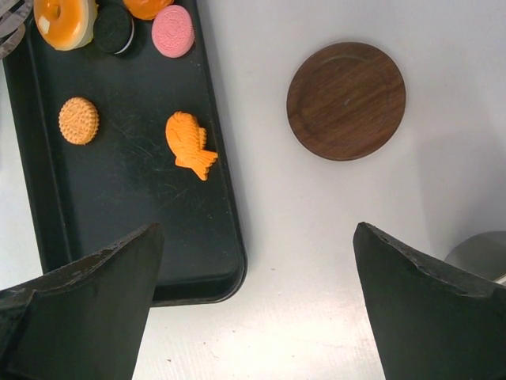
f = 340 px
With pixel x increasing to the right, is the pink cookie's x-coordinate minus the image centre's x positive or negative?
negative
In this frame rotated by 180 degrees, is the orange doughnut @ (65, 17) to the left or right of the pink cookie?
right
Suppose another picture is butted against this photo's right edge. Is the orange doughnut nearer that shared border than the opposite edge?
no
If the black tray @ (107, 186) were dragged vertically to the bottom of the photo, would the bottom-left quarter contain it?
yes
